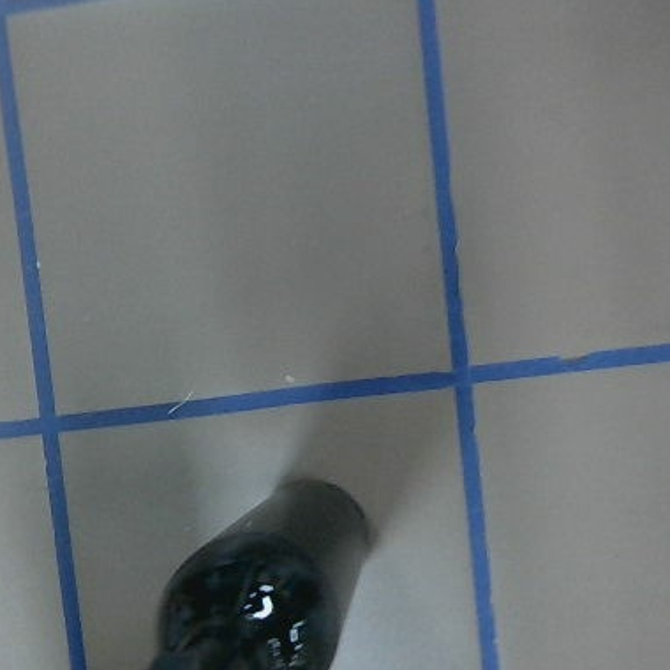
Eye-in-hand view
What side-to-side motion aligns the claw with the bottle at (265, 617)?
Left 55 mm.
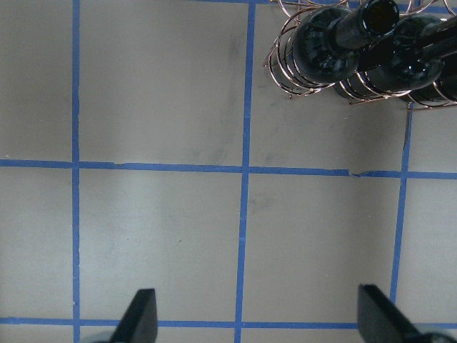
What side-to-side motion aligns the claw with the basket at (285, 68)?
Right 52 mm.
